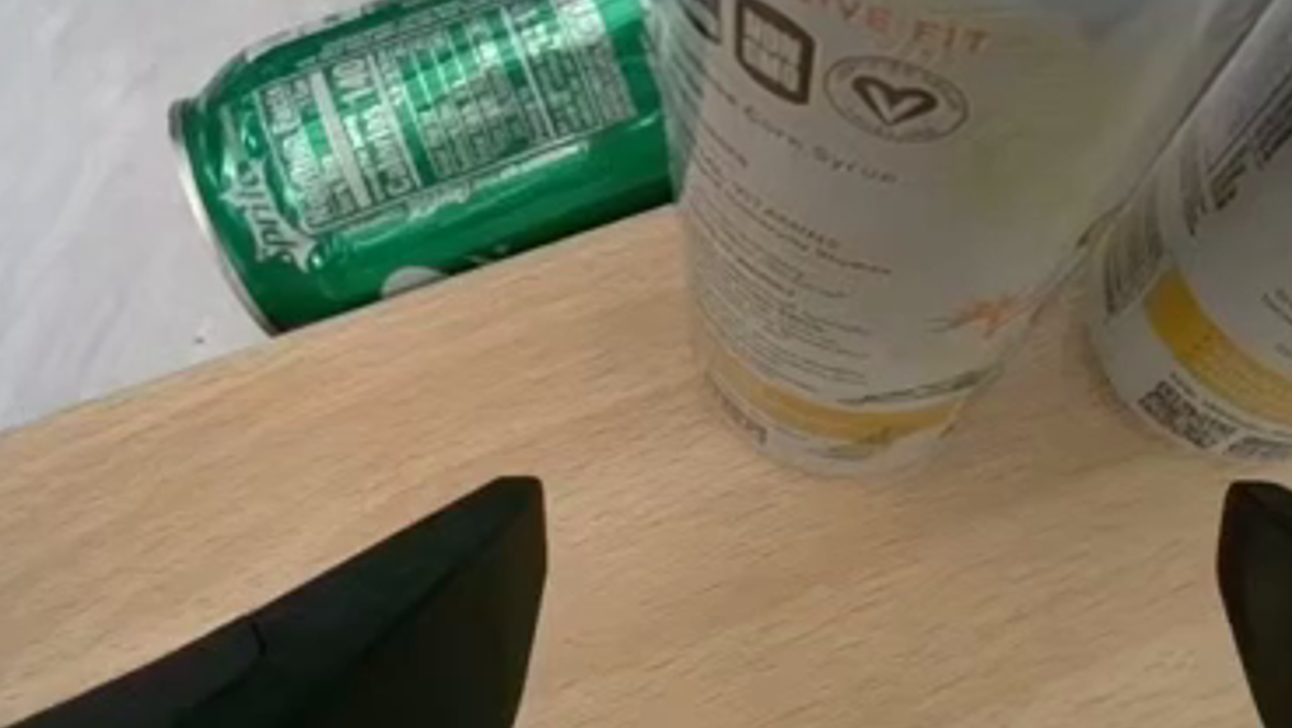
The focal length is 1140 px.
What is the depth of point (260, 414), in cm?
20.7
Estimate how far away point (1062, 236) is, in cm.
11.3
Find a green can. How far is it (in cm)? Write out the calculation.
Position in the image: (421, 138)
Edges: (387, 1), (476, 263)
Size in pixels = sqrt((476 - 387)^2 + (263 - 1)^2) = 277 px
Real size ≈ 5.3 cm
Distance = focal length * real size / size in pixels = 1140 * 5.3 / 277 = 21.8 cm
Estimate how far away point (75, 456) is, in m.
0.20
